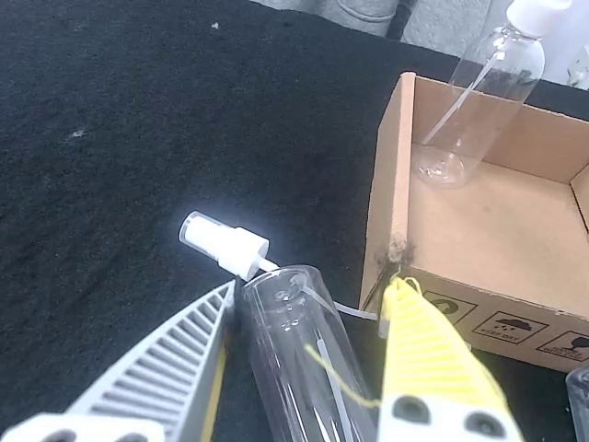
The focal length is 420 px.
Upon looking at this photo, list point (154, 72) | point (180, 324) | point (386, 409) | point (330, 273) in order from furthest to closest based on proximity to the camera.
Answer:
point (154, 72) → point (330, 273) → point (180, 324) → point (386, 409)

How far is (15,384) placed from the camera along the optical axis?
0.18 metres

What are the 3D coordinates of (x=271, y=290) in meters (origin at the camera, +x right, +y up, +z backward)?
(-0.005, -0.032, -0.178)

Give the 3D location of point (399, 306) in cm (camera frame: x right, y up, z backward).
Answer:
(3.4, -2.6, -12.3)

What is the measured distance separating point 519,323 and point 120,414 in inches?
6.94

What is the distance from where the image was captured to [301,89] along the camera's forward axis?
0.34m

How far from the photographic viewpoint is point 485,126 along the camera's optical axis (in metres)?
0.26

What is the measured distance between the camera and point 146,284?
215 millimetres

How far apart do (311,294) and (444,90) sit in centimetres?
18.2

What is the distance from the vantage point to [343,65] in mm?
367

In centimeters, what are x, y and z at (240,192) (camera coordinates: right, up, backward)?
(-2.7, 1.5, -26.2)

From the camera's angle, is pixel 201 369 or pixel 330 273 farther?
pixel 330 273

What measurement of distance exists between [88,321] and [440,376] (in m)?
0.17

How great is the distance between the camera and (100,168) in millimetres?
258

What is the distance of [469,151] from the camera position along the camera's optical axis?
0.922ft

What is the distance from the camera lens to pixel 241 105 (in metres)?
0.32

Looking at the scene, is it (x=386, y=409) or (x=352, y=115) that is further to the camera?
(x=352, y=115)

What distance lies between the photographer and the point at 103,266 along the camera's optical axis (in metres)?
0.22

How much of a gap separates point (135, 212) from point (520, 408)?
8.86 inches

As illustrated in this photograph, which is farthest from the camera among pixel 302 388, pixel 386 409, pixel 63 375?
pixel 63 375

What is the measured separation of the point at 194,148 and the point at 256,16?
18.9 centimetres

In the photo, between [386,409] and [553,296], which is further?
[553,296]

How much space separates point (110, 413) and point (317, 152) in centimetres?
24.0
